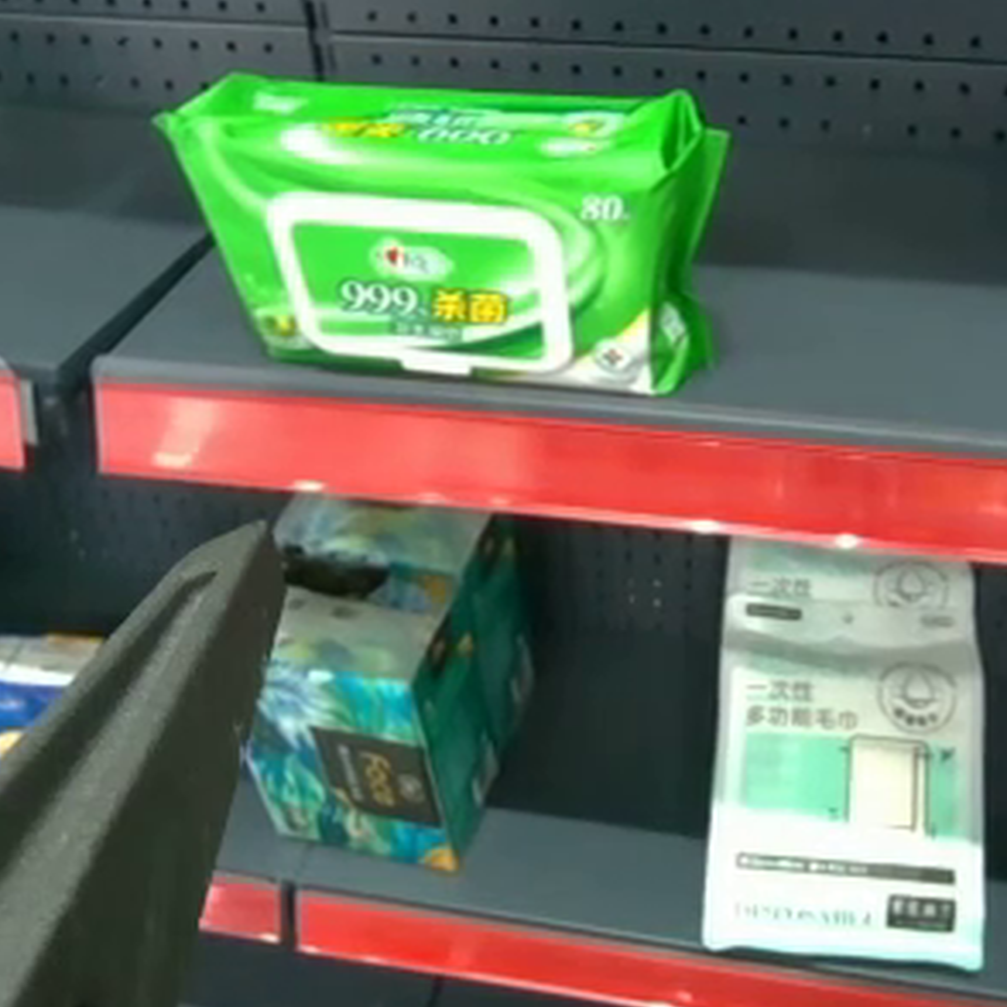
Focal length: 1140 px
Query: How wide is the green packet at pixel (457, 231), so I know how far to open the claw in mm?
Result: 103 millimetres.
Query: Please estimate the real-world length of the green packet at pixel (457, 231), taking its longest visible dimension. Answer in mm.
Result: 178 millimetres.
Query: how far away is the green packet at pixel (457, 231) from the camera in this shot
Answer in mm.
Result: 394 millimetres.
